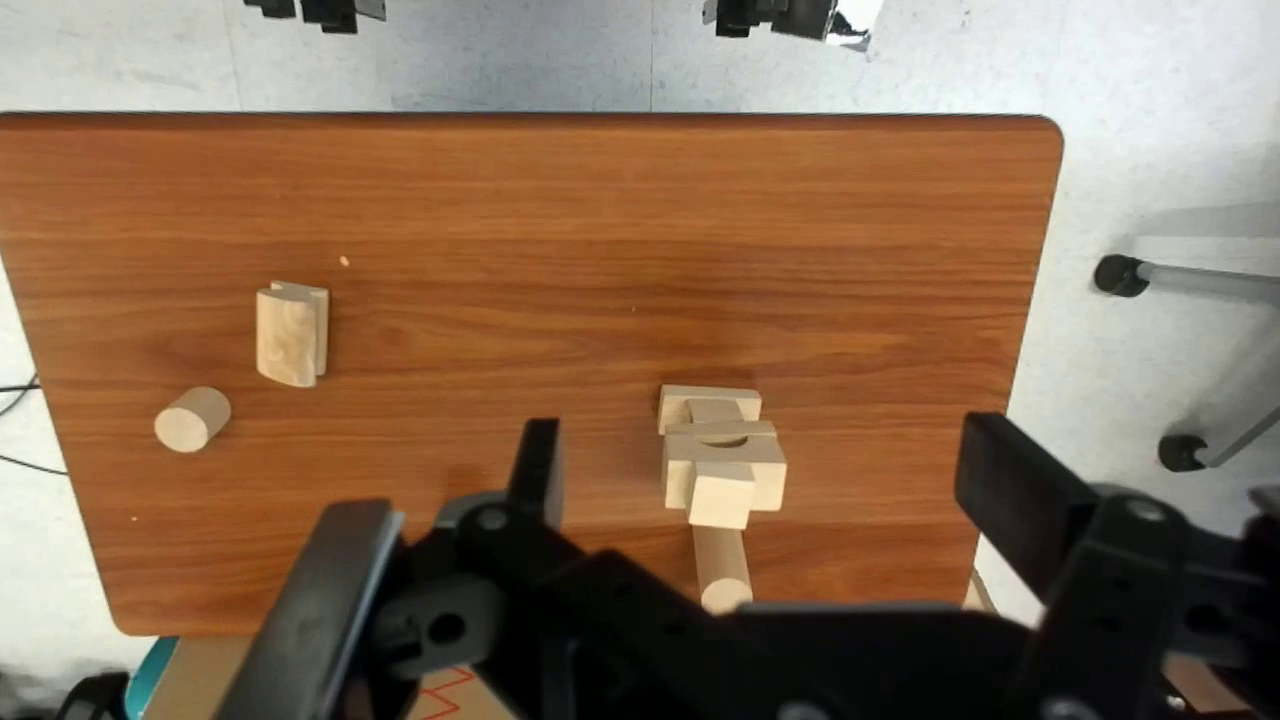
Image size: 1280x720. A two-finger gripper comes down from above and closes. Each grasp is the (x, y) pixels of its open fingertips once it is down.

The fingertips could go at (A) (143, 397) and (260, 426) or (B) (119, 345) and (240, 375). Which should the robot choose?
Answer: A

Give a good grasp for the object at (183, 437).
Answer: [[168, 382], [234, 440]]

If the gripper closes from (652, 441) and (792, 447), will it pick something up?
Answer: Yes

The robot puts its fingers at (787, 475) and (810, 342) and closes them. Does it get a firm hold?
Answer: No

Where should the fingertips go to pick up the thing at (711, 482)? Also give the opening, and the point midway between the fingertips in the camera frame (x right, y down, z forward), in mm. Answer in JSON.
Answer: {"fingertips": [[647, 459], [796, 441]], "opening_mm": 80, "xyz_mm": [43, 47, 394]}

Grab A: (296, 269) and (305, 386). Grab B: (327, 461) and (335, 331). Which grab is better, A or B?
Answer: A

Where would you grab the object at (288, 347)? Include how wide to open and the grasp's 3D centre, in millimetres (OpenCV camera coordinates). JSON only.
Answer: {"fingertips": [[254, 321], [345, 336]], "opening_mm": 52, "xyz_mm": [-200, -20, 431]}

